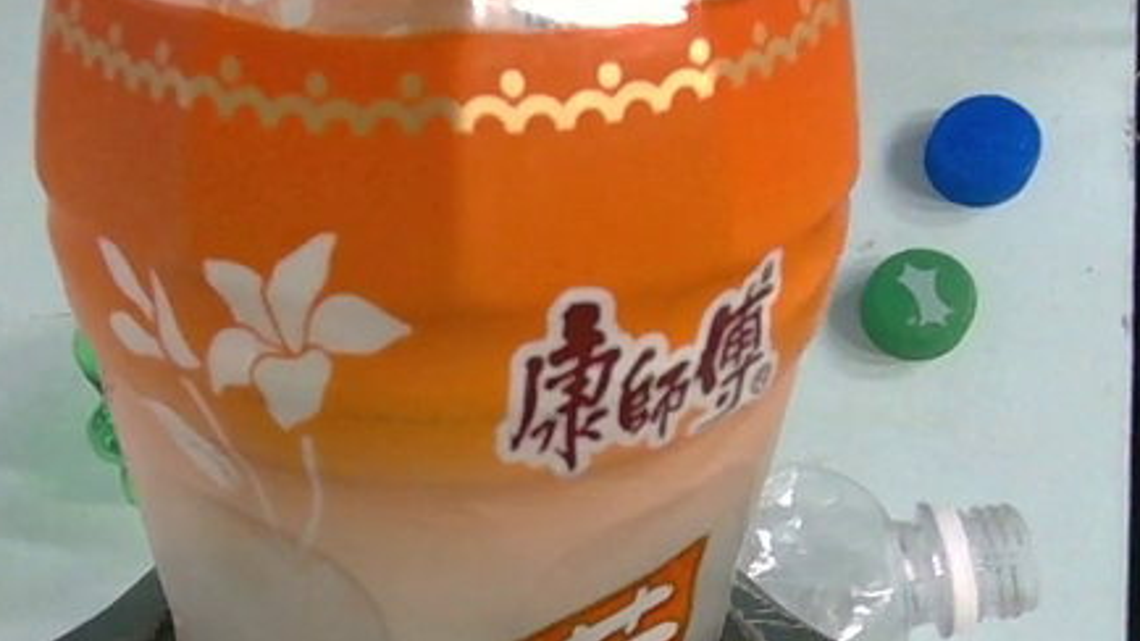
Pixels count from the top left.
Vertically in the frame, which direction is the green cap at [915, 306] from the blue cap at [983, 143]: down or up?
Down.
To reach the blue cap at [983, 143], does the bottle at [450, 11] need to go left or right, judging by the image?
Right.
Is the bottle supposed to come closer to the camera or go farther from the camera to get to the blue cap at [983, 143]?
Farther.
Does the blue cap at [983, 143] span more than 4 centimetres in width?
No.
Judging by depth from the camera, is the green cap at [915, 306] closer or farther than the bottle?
Farther.
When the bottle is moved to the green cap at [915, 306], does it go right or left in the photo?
Right.
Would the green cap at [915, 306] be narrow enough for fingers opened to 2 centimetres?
No.
